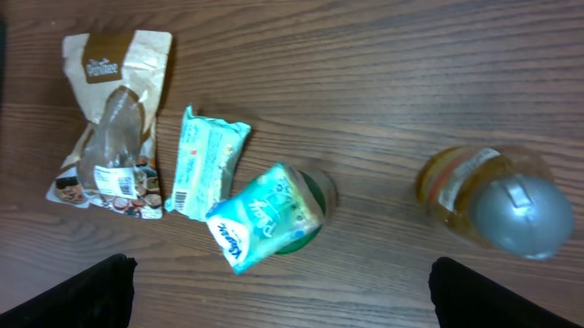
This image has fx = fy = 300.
- If every pixel's x is replaced by image width minus x, does the yellow bottle seen at (489, 194) then sit to the left or right of the Pantree pouch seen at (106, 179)?
a: right
b: left
- b
- Starting at the middle of the photo, does the path to the Pantree pouch head towards or away from the left border?
a: away from
b: towards
- b
- If the camera moved only as far as the yellow bottle seen at (489, 194) is away, would it still fall short of the Pantree pouch?
a: no
b: yes
- b
- Dragging the yellow bottle seen at (489, 194) to the left in the image: toward the centre or away from the centre?
a: toward the centre
b: away from the centre
- a
